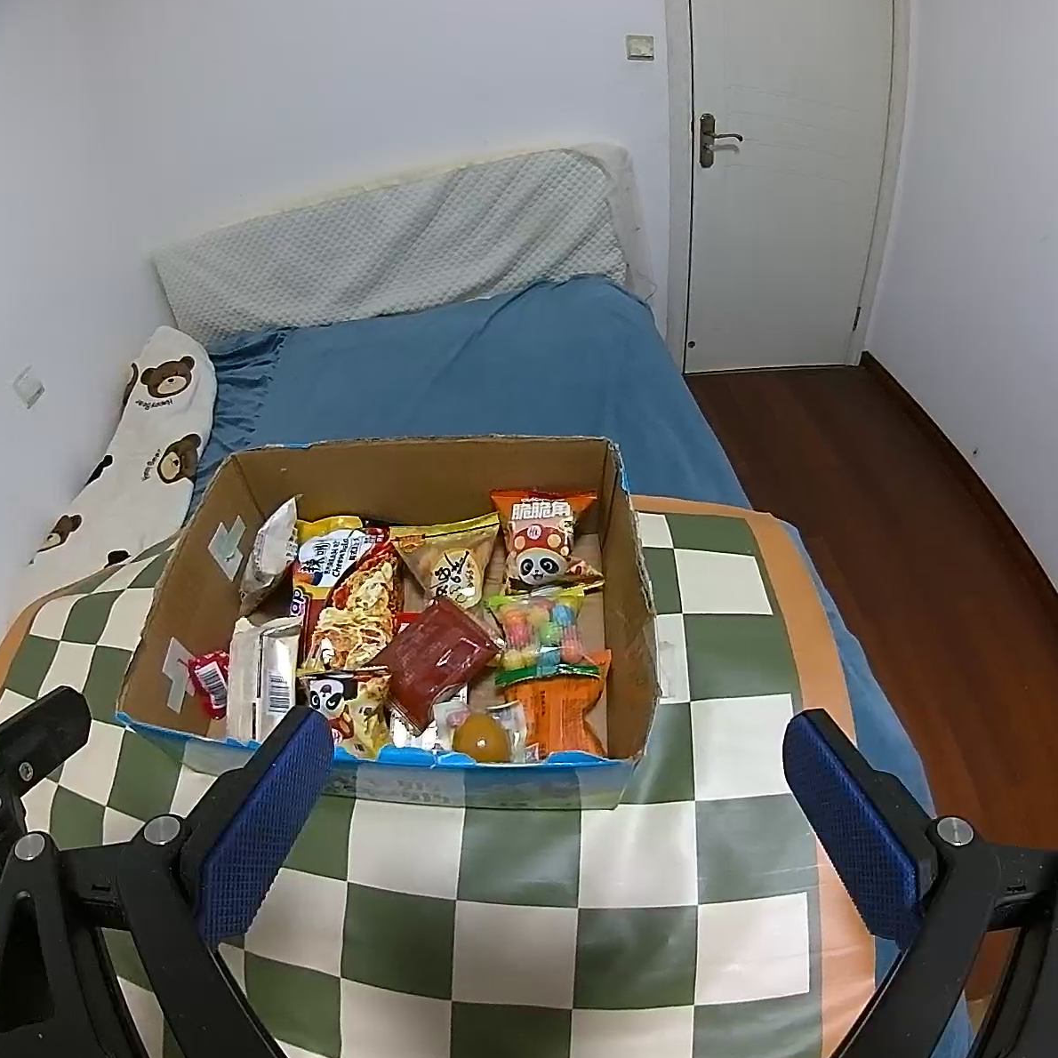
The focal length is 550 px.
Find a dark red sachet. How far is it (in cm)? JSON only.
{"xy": [441, 654], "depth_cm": 37.1}
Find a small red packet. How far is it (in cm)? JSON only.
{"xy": [210, 677], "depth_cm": 35.3}
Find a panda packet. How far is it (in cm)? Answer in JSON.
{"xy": [548, 539], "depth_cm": 42.5}
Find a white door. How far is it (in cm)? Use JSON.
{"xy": [783, 156], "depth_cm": 138.1}
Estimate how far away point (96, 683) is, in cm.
37.4
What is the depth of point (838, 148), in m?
1.340
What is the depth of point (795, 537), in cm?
54.0
